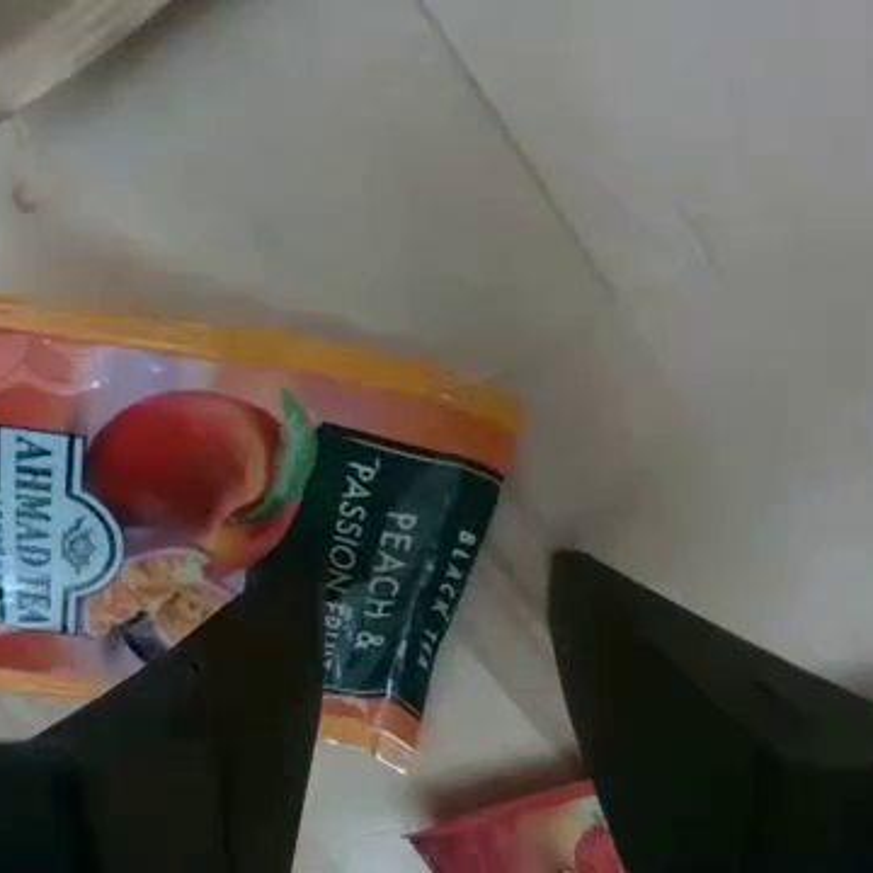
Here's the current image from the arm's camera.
### The orange peach sachet at pixel 190,546 — how much sideways and how much up or down to line up?
A: right: 3.4 centimeters; up: 0.6 centimeters B: left: 3.4 centimeters; up: 0.6 centimeters
B

